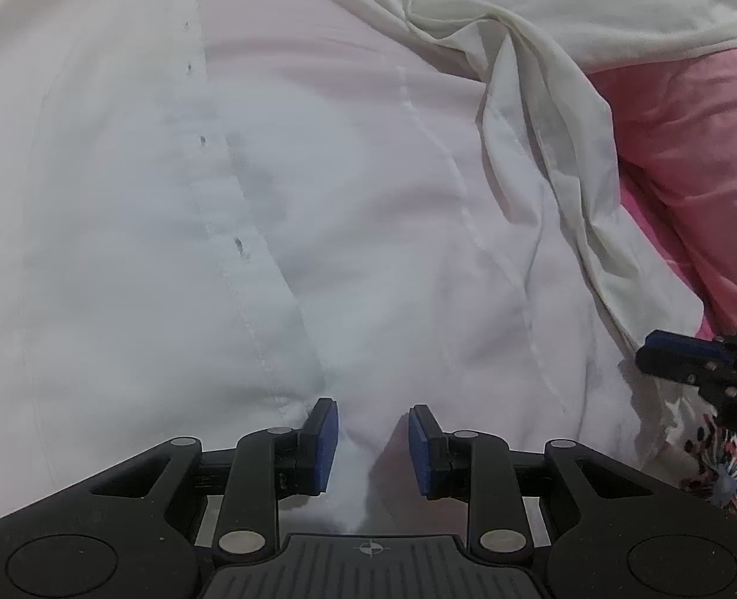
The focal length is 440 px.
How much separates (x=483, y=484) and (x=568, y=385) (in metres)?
0.147

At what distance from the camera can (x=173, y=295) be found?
152 mm

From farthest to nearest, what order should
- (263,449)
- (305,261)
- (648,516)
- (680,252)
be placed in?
(680,252) > (305,261) > (263,449) > (648,516)

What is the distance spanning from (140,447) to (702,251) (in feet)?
1.429

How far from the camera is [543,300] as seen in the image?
0.733 ft

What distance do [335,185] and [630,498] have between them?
7.06 inches

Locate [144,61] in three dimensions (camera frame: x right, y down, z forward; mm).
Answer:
(-129, -138, 205)

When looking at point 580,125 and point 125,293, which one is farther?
point 580,125

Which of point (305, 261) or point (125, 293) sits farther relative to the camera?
point (305, 261)

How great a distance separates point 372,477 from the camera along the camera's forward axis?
0.151 m

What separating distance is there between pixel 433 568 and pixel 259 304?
0.125m

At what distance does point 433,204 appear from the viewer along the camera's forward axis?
0.737 ft

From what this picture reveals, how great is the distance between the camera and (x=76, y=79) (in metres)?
0.181

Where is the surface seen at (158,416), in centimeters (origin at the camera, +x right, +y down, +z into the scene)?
(-6.9, 3.8, 13.2)

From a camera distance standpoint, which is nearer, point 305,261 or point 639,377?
point 305,261

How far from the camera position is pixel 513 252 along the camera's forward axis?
0.230 meters

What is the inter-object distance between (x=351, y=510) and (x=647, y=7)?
0.383 meters

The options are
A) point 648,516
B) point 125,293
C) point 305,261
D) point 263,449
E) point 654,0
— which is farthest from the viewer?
point 654,0

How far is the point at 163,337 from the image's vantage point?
5.67 inches

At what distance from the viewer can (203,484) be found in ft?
0.281

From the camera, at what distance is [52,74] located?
0.176 meters

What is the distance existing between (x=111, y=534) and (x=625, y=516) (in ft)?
0.282

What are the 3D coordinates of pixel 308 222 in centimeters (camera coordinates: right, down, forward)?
(-2.6, -3.4, 19.1)
